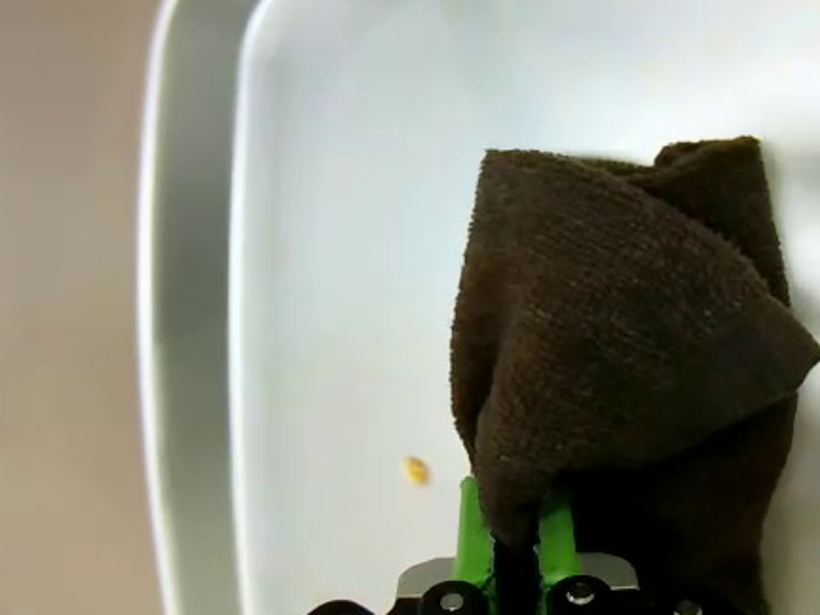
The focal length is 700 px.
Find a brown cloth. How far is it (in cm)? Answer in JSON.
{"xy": [634, 357], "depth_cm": 11.5}
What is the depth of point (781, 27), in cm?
13.7
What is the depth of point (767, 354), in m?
0.119
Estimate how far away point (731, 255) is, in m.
0.116
